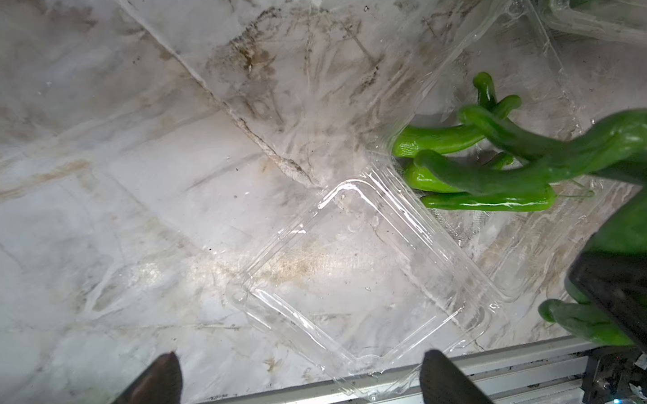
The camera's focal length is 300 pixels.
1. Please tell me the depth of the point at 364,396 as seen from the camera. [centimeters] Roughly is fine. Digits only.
29
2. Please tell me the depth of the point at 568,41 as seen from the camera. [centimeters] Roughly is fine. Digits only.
28
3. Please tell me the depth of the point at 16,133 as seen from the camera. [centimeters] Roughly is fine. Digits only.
16
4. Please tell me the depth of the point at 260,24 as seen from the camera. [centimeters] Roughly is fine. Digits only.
19
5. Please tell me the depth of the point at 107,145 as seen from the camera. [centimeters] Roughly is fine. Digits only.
18
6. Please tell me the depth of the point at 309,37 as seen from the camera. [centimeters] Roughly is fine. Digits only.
21
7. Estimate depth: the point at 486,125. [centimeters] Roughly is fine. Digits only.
21
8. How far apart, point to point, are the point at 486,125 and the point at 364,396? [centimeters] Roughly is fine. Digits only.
24
